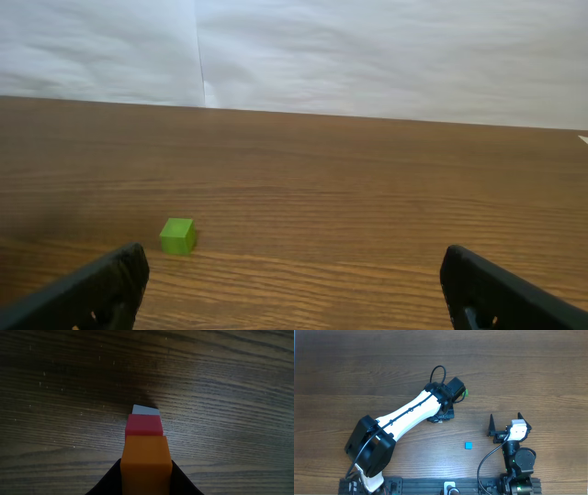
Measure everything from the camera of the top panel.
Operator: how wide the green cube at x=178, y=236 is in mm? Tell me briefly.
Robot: Looks like 36 mm.
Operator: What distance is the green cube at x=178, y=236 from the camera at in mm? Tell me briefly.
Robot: 301 mm from the camera.
